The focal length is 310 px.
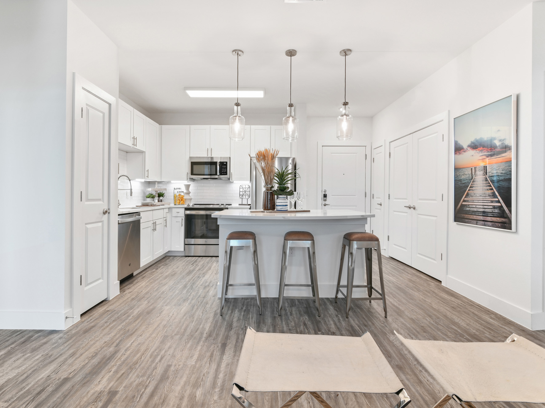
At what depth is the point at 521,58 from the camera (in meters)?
2.69

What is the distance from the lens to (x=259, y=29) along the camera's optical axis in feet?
9.91

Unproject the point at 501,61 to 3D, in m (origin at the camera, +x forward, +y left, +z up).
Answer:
(2.91, -2.13, 1.33)

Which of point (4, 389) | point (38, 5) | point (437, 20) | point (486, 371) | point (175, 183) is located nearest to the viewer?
point (486, 371)

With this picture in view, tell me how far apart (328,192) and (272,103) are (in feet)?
6.91

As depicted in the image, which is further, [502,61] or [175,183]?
[175,183]

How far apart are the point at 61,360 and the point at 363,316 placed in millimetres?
2335

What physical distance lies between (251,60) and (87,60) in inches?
69.6

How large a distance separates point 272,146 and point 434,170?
9.15ft

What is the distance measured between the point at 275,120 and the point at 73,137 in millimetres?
4143

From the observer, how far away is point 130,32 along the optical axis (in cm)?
305

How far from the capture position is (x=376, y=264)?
4.69 m

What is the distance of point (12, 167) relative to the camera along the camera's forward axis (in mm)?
2420

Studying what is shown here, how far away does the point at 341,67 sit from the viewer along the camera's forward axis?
3889 millimetres

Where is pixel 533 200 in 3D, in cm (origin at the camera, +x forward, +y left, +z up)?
(256, -213, 3)

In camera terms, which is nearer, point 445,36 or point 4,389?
point 4,389

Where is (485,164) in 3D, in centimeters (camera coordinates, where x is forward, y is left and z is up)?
(306, -208, 39)

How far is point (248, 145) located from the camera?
577 centimetres

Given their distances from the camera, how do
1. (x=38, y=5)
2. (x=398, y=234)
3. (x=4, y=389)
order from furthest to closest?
(x=398, y=234) > (x=38, y=5) > (x=4, y=389)

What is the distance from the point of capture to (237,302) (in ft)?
10.4

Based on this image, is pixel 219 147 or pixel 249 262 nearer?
pixel 249 262

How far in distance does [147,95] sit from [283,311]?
4097mm

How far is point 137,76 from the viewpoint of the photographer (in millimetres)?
4165
